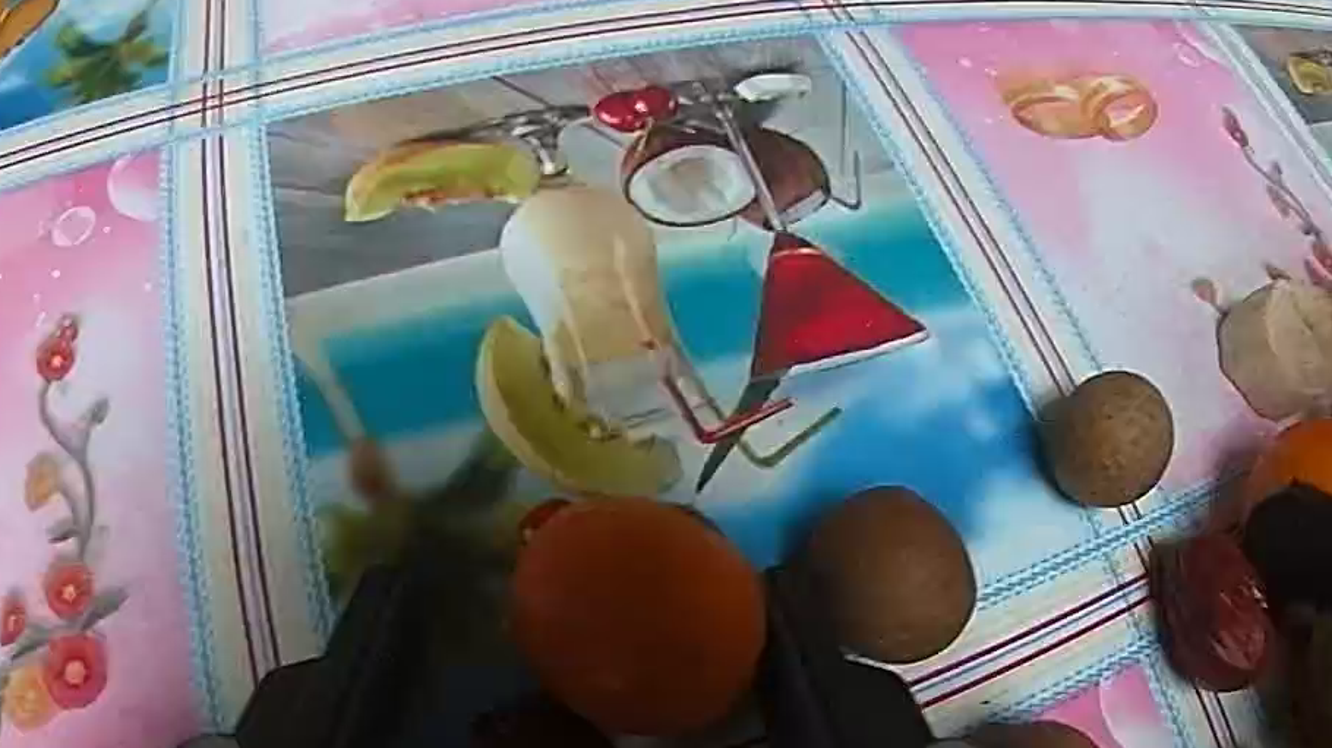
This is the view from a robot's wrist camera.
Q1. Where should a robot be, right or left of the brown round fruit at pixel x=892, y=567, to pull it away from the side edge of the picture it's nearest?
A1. left

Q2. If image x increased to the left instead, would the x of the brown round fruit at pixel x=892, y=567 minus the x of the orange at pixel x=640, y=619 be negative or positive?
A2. negative

